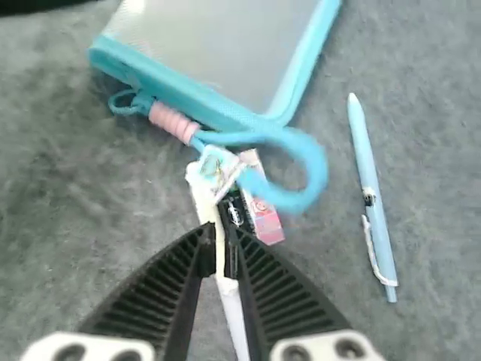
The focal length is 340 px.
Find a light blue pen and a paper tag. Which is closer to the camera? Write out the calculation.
Light blue pen: at (376, 235), depth ≈ 23.2 cm
Paper tag: at (218, 168), depth ≈ 20.9 cm
Compare the depths: 20.9 < 23.2
Closer to the camera: paper tag
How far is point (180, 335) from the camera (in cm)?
9.1
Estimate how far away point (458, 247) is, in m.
0.245
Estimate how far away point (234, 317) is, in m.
0.201
